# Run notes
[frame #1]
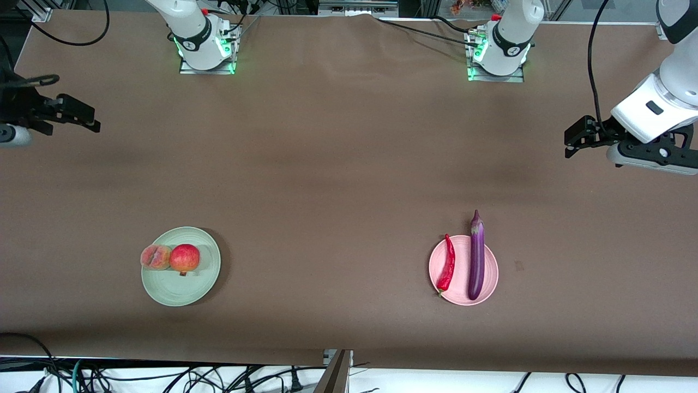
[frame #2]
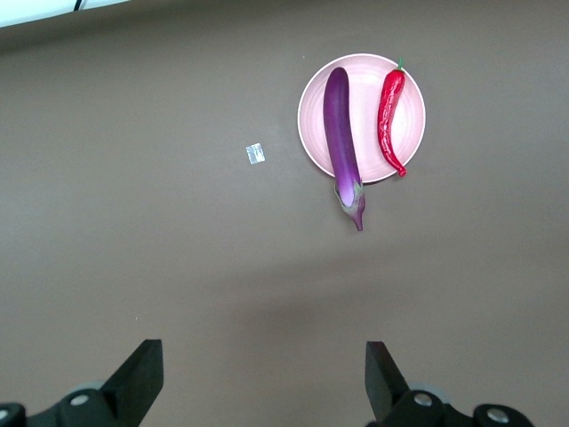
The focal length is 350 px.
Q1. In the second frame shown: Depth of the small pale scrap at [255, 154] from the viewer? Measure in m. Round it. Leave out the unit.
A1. 0.57

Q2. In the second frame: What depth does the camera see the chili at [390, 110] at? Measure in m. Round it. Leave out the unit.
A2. 0.53

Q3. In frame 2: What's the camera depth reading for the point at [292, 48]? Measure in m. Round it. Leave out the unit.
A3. 0.55

